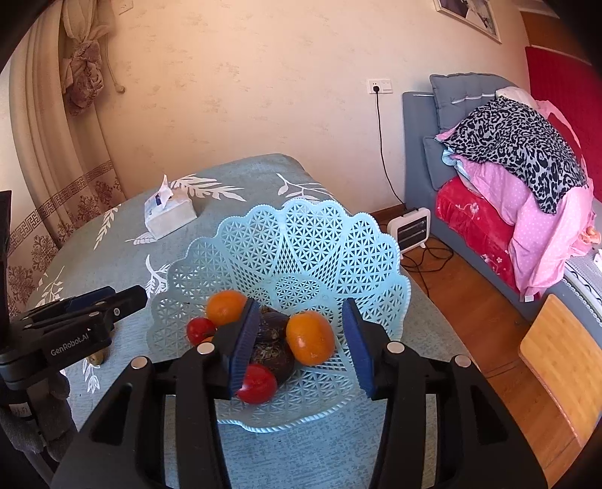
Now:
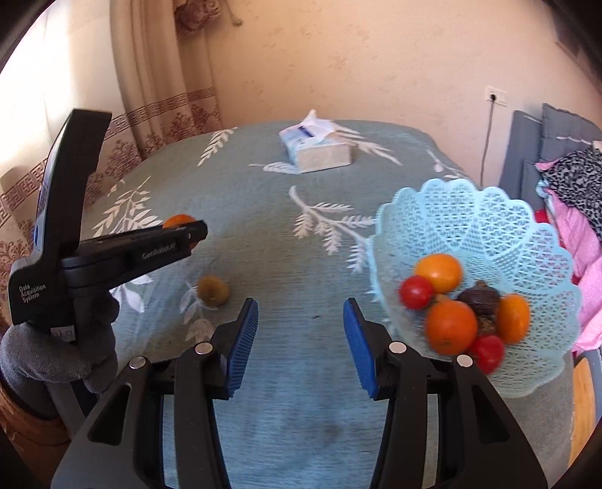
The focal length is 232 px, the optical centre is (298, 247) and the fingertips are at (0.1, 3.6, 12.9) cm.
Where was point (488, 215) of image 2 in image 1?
[298, 229]
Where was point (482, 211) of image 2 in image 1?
[290, 228]
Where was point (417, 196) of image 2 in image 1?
[212, 241]
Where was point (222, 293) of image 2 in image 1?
[99, 357]
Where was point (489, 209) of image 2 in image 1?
[297, 223]
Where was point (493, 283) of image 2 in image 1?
[309, 298]
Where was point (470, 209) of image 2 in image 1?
[275, 231]
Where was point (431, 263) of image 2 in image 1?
[214, 303]
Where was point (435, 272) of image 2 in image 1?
[220, 309]
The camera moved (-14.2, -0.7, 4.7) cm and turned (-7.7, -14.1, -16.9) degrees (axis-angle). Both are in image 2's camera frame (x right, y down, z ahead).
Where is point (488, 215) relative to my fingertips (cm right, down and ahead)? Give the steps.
Match in image 1: (298, 229)
Lens distortion: too large to triangulate
Depth by eye ≈ 18.9 cm
Right of the camera ≈ 21.0 cm
Down from the camera ≈ -3.5 cm
From the fingertips = (right, down, depth) − fingertips = (21.0, -3.5, 18.9) − (0.1, 3.6, 12.9) = (20.9, -7.1, 6.0) cm
Between the fingers? no
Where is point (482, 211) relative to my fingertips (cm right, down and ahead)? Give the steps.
Match in image 1: (290, 228)
Lens distortion: too large to triangulate
Depth by eye ≈ 19.3 cm
Right of the camera ≈ 20.3 cm
Down from the camera ≈ -3.9 cm
From the fingertips = (right, down, depth) − fingertips = (20.3, -3.9, 19.3) − (0.1, 3.6, 12.9) = (20.2, -7.5, 6.4) cm
Between the fingers? no
